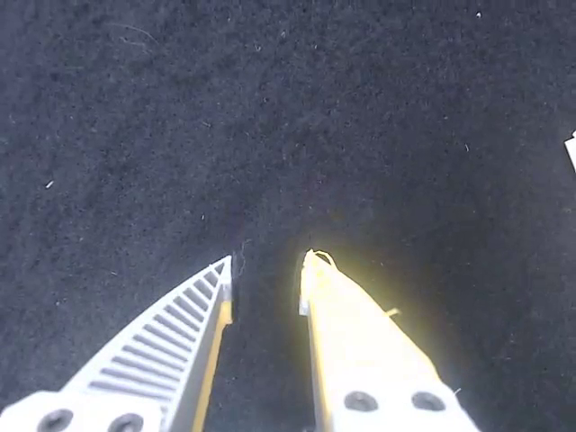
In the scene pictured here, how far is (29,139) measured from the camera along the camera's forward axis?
15.1 cm

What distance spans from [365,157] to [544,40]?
9.9 cm

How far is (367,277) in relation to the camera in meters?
0.162

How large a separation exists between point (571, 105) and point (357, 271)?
12.1 centimetres

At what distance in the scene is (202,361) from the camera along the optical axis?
0.308ft

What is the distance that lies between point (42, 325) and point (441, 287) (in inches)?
5.95

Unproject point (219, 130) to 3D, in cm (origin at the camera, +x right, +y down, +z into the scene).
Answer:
(-2.3, -3.1, 15.8)

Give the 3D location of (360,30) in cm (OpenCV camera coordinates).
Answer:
(3.4, -7.4, 16.8)

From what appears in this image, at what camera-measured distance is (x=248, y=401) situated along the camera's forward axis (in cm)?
15.2

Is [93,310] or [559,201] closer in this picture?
[93,310]

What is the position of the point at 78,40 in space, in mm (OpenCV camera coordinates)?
(-75, -64, 155)

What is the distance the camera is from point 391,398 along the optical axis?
0.247 ft

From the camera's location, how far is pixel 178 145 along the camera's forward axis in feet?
0.513

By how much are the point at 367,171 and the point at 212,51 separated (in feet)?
0.253

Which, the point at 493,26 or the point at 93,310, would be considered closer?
the point at 93,310

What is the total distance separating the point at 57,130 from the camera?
152 mm

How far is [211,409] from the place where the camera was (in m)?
0.151

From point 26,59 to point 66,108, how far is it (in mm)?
24

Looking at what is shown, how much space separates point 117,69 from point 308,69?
7.4 cm

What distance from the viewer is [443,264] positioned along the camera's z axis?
16.7 cm
